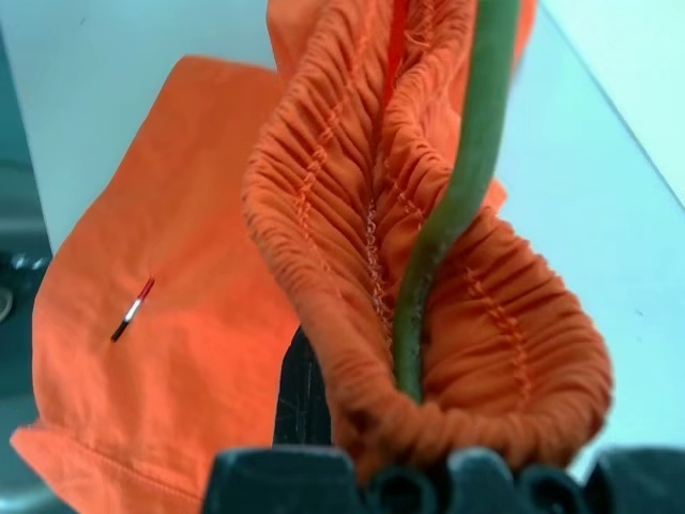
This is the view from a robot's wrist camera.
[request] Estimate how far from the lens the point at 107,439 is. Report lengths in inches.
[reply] Around 9.5 inches.
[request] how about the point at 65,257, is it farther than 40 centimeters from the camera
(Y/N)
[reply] N.
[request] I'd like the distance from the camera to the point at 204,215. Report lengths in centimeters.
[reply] Around 28.5 centimeters.
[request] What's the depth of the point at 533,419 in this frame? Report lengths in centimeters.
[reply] Around 7.9 centimeters.
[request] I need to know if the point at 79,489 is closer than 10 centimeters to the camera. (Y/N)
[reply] N.
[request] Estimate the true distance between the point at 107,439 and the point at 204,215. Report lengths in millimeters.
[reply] Around 146 millimeters.
